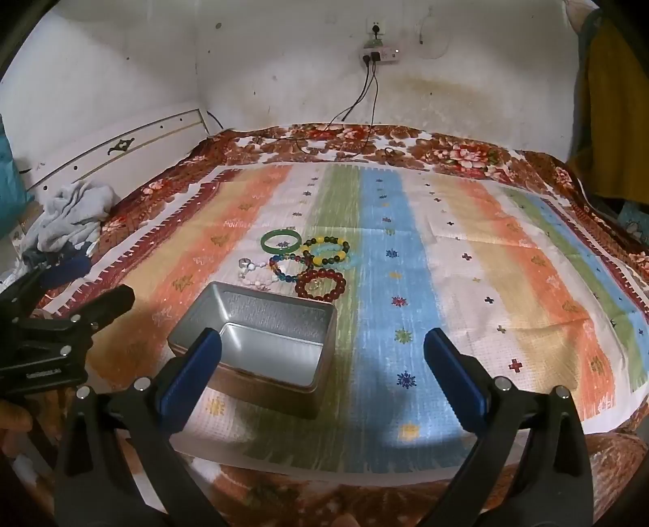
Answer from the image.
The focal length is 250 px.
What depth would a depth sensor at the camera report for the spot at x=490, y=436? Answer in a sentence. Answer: It's 0.044 m away.
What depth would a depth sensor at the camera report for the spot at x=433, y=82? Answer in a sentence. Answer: It's 0.849 m away.
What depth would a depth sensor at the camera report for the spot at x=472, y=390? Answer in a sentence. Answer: It's 0.065 m away.
